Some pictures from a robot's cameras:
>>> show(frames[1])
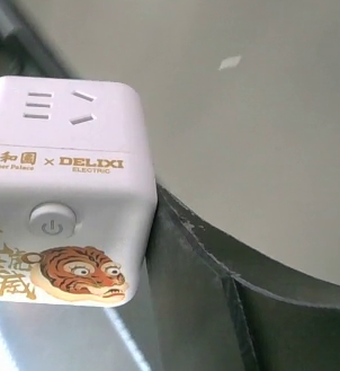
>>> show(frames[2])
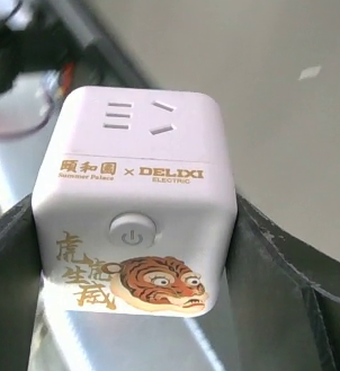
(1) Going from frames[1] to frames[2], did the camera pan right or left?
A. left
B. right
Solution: A.
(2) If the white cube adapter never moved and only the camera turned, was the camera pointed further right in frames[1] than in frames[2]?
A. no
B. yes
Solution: B.
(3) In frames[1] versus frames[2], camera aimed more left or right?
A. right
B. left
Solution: A.
